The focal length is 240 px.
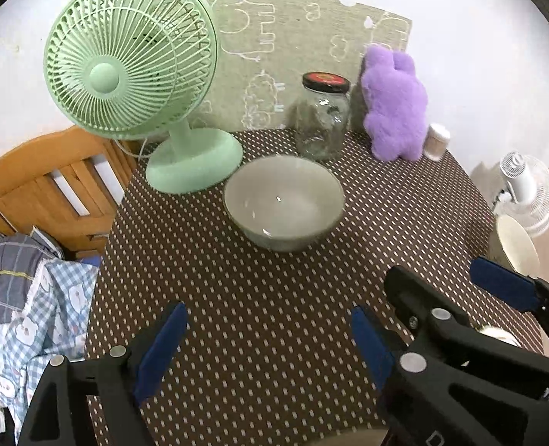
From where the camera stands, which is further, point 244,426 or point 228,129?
point 228,129

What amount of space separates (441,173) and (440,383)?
0.494 meters

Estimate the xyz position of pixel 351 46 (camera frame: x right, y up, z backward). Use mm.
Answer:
(141, 325, -328)

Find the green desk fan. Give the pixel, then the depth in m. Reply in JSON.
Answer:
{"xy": [138, 85], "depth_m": 0.170}

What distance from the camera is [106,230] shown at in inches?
22.94

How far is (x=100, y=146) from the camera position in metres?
0.371

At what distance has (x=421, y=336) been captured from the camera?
0.199ft

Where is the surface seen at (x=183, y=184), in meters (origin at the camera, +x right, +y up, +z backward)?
(-0.137, 0.060, -0.336)

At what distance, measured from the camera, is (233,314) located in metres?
0.228

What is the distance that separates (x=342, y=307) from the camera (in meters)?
0.234

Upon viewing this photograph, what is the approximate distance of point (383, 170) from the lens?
38.2cm

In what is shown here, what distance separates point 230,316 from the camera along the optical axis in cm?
22.7

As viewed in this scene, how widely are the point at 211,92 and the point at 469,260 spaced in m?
0.519

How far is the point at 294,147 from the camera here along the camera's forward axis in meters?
0.412

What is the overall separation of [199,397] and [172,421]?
0.134ft

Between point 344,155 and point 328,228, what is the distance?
24.2cm

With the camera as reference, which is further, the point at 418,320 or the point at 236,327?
the point at 236,327

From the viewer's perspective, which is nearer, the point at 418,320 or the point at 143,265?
the point at 418,320

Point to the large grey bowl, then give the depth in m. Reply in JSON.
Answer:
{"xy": [284, 211], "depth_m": 0.278}

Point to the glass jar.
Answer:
(322, 118)
